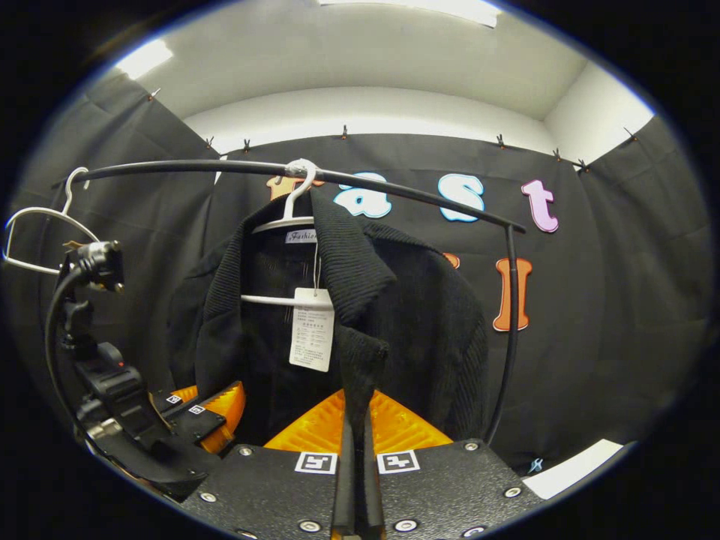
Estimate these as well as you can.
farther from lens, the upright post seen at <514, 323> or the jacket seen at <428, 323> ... upright post
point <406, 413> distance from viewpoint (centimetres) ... 10.0
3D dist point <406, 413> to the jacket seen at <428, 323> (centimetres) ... 10.5
